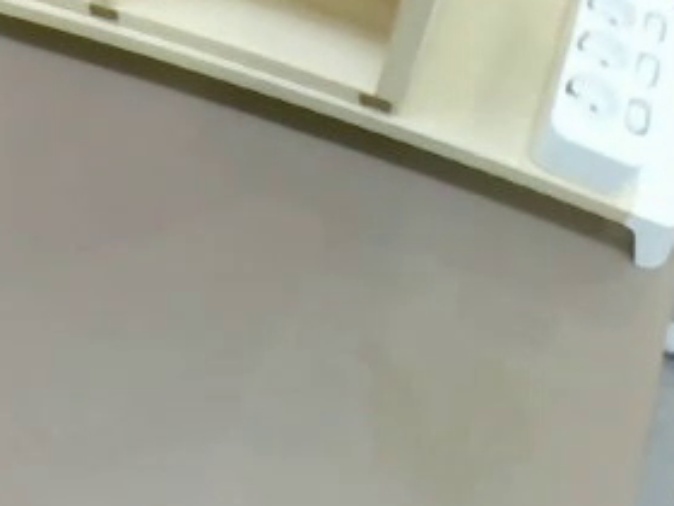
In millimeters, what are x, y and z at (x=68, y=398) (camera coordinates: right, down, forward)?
(-164, 87, 508)

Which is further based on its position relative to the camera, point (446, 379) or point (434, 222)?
point (434, 222)

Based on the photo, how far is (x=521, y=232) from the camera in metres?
0.591

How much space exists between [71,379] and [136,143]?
17.0 cm

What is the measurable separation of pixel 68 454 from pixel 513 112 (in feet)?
1.177

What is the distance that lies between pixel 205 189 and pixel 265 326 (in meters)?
0.104

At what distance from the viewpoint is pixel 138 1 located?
55.0 centimetres

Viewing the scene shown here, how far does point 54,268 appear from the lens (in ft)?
1.777

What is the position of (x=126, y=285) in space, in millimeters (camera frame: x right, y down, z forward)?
(-134, 19, 543)

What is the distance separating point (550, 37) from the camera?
60.1 centimetres

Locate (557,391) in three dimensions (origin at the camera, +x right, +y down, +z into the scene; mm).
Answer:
(143, 89, 547)

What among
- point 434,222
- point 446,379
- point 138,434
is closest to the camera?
point 138,434

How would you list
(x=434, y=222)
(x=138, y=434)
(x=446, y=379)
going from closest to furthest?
(x=138, y=434)
(x=446, y=379)
(x=434, y=222)

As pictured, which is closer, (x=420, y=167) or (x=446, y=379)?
(x=446, y=379)

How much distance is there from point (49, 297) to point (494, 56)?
1.107 feet

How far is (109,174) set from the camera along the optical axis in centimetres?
57.3

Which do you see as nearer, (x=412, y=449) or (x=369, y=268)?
(x=412, y=449)

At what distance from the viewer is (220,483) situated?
49.9cm

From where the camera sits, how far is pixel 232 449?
50.8cm

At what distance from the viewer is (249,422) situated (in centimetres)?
51.5

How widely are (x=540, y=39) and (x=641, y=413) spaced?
27.0cm

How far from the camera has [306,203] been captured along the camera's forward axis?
581 millimetres

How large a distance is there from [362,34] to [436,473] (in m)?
0.284
